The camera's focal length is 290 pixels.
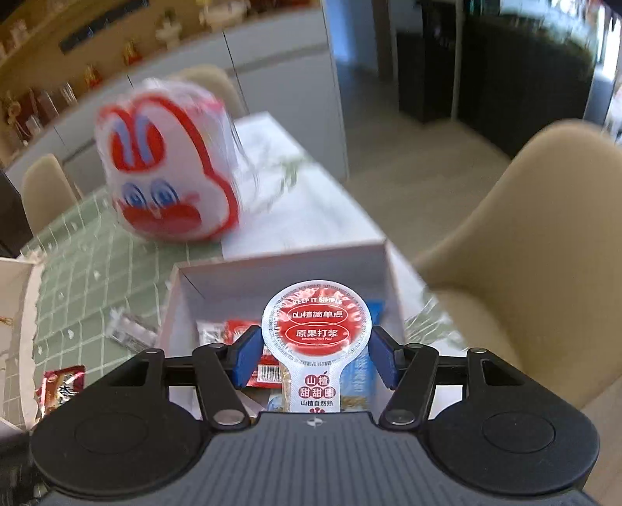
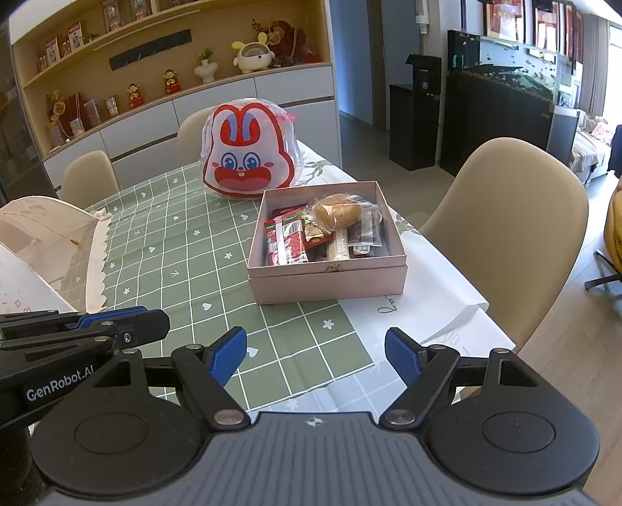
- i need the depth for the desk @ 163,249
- 51.1 centimetres
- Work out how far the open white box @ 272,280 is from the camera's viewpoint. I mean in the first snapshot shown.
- 25.7 centimetres
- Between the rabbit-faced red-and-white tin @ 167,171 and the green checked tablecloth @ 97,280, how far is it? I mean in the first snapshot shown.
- 23.3 centimetres
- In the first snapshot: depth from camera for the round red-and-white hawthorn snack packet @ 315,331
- 12.7 centimetres
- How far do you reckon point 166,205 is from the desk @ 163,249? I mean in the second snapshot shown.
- 18.7 centimetres
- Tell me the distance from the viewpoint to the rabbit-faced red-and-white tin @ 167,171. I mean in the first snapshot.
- 27.0 centimetres
